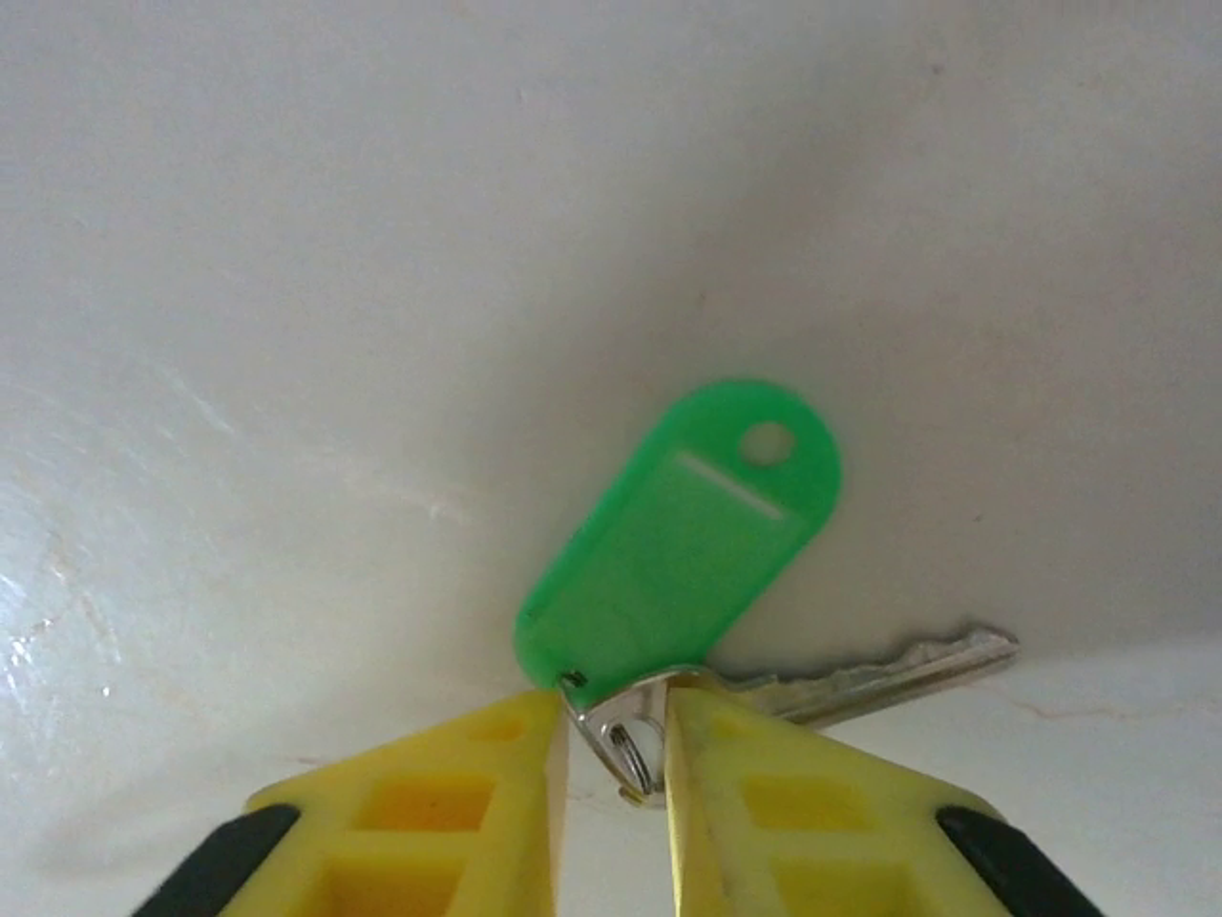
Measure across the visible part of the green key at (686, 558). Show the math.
Real span ≈ 2.2 cm
Edges: (609, 488), (744, 610)
Apparent span = √((744 - 609)² + (610 - 488)²) = 182 px
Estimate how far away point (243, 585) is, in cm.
9.8
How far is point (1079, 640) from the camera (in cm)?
8.7
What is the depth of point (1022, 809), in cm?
9.8
